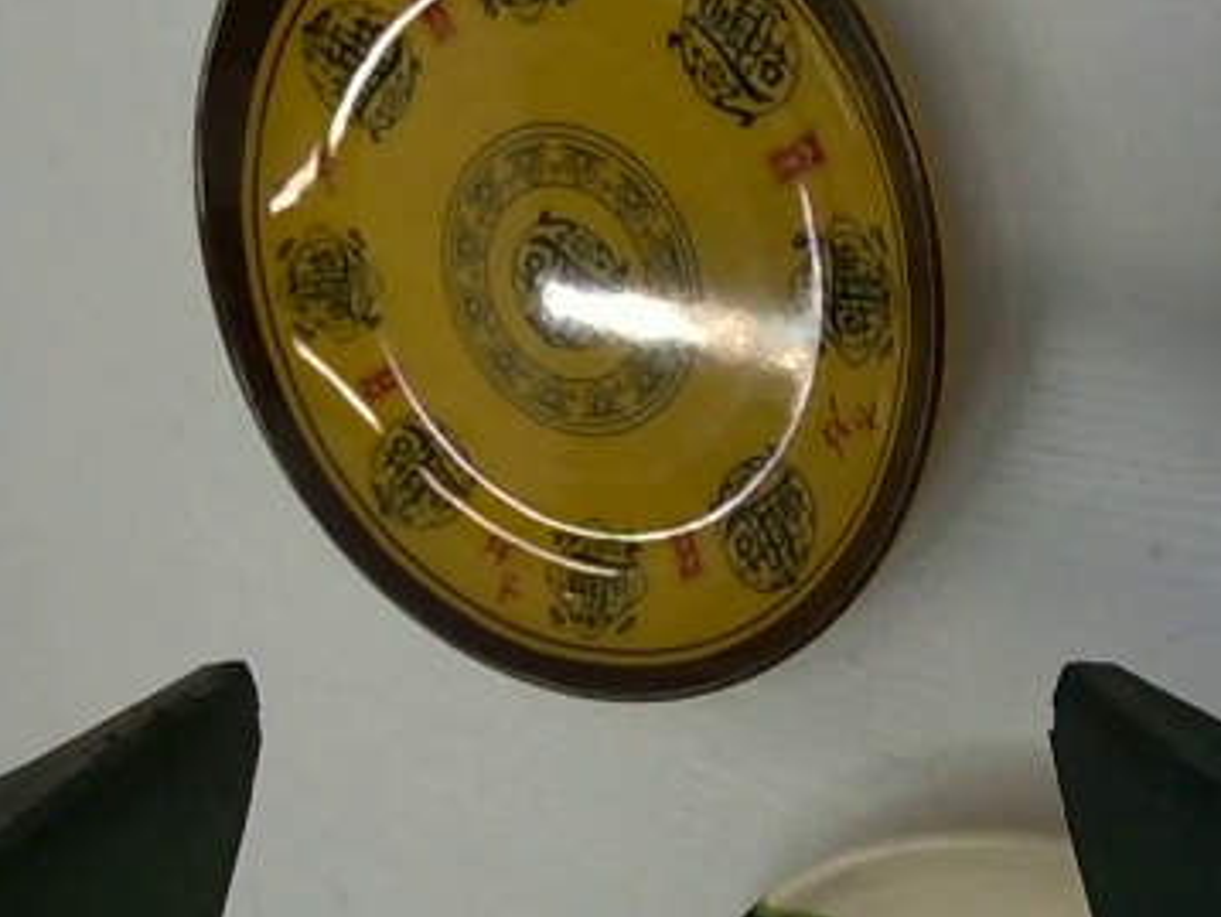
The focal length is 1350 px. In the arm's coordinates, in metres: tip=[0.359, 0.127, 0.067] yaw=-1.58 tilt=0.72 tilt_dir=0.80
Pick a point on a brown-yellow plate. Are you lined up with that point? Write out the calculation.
Brown-yellow plate: at (571, 240)
Where the gripper would land if lowered vertically: (899, 503)
Gap right in the image ≈ -0.064 m
Gap up in the image ≈ 0.033 m
Image right, in the arm's axes = (cos(yaw), sin(yaw)) = (cos(-1.58), sin(-1.58)) = (-0.009, -1.000)
Image up, in the arm's axes = (-sin(yaw), cos(yaw)) = (1.000, -0.009)
Move = gap right * image right + gap up * image up = -0.064 * (-0.009, -1.000) + 0.033 * (1.000, -0.009) = (0.034, 0.064) m
Target = tip + move = (0.359, 0.127) + (0.034, 0.064) = (0.393, 0.191) m
Distance to move = sqrt(0.034^2 + 0.064^2) = 0.072 m
Lined up (within 0.02 m)? 0.072 >= 0.02, so no
